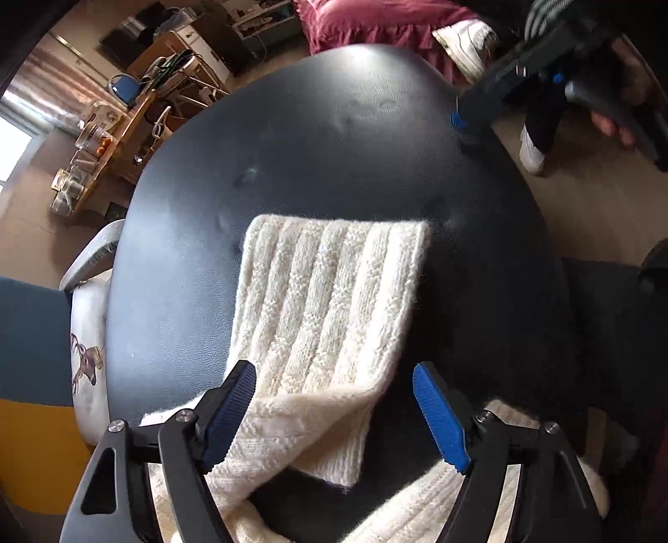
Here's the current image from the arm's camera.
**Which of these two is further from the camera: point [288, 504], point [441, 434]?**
Point [288, 504]

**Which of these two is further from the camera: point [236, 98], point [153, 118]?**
Point [153, 118]

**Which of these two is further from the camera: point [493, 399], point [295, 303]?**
Point [295, 303]

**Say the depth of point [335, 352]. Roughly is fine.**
16 centimetres

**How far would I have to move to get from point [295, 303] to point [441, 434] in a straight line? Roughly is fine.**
12 centimetres

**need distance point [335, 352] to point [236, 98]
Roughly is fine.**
43 centimetres

